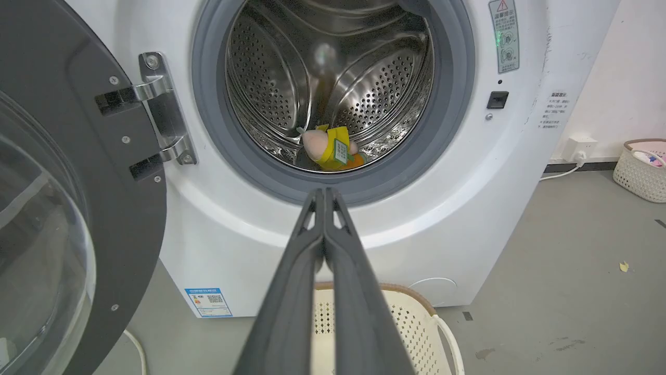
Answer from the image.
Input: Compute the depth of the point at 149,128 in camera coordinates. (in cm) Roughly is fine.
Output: 27 centimetres.
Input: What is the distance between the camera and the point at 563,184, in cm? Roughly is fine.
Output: 94 centimetres.
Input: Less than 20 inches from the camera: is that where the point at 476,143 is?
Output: Yes.
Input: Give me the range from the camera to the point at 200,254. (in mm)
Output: 431 millimetres.
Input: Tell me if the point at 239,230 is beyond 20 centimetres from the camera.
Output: Yes.
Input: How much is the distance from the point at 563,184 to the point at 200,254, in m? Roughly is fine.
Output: 1.24 metres.
